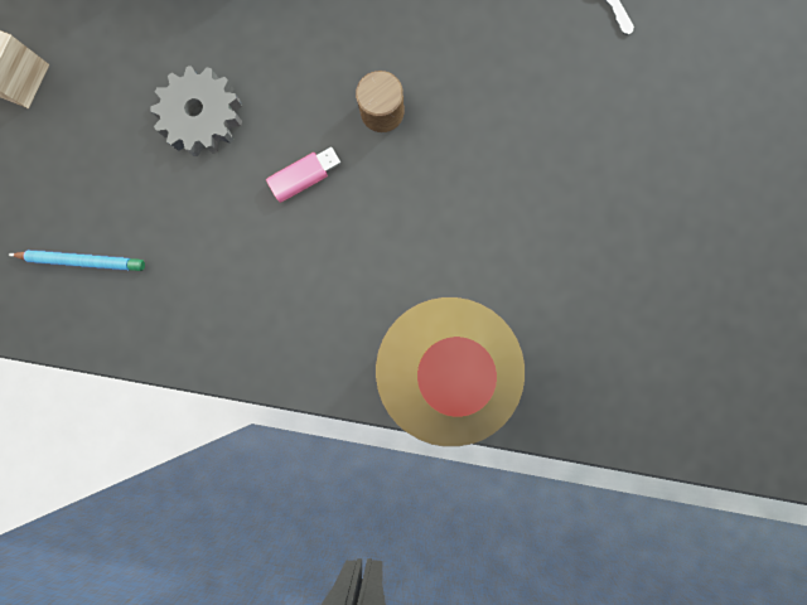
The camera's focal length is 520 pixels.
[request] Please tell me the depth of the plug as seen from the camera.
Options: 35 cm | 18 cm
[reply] 35 cm
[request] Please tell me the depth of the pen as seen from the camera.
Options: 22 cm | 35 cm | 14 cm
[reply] 35 cm
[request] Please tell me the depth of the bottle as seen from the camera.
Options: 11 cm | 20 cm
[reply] 20 cm
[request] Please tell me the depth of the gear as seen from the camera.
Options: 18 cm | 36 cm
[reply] 36 cm
